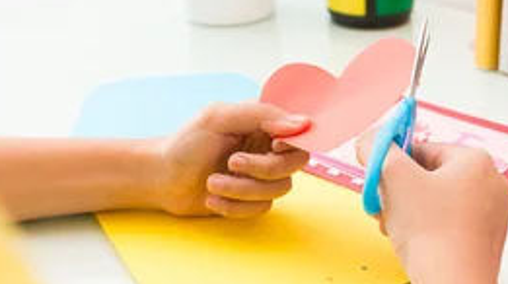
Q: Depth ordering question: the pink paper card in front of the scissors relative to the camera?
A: No
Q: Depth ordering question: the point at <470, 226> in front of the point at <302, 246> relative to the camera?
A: Yes
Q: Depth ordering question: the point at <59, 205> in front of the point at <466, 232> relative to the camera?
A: No
